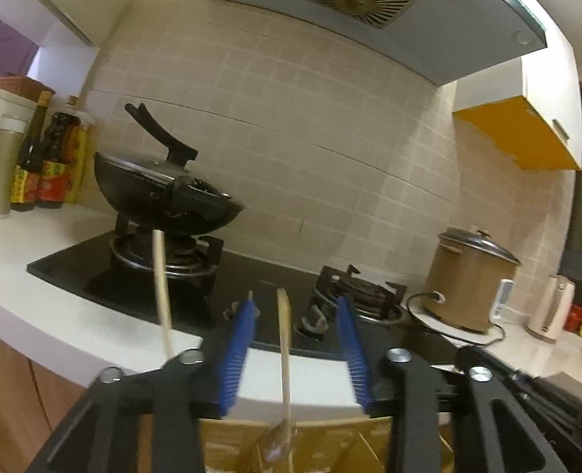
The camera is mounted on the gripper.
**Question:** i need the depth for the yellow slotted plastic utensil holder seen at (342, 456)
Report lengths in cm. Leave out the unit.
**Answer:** 17.7

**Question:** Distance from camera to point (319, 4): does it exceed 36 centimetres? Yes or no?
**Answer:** Yes.

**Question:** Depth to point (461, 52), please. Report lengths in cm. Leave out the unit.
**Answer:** 58.4

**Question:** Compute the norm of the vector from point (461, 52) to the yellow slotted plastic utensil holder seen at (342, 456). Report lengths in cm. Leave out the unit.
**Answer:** 96.6

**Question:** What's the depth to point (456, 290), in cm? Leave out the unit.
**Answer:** 62.2

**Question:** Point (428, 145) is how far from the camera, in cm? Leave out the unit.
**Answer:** 85.3

